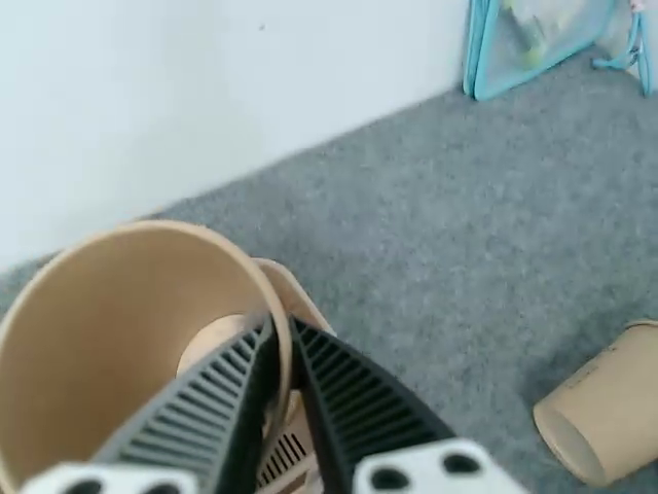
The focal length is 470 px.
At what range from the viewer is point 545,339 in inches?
11.84

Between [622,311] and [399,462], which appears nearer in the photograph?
[399,462]

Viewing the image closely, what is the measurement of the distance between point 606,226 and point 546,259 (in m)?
0.061

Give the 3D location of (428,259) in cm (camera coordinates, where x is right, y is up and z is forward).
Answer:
(7.3, -1.0, 31.8)

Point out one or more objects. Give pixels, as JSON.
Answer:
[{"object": "paper cup", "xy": [114, 341]}]

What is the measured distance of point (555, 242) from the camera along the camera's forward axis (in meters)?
0.337

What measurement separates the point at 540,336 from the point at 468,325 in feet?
0.152

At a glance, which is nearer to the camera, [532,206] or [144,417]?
[144,417]

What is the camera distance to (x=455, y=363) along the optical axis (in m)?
0.290

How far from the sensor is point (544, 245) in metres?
0.335

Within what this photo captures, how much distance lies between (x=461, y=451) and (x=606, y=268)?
0.310m

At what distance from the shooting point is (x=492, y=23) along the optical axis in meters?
0.399

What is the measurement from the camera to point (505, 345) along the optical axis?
0.974 ft

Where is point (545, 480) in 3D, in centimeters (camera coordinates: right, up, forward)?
(12.8, -13.3, 26.7)

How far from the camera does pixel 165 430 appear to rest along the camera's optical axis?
0.085 m

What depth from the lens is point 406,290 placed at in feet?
1.009

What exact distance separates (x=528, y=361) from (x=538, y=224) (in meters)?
0.104
